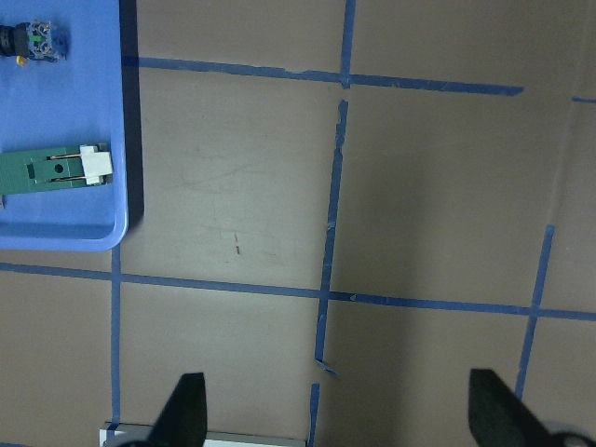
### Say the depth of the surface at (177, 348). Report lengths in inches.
20.2 inches

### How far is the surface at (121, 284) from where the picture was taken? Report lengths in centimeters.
50.0 centimeters

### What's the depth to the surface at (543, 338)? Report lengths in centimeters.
50.1 centimeters

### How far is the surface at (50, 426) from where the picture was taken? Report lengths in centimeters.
53.8 centimeters

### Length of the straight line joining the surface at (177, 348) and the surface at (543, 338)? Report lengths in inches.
16.9 inches

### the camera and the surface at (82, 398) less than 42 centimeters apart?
No

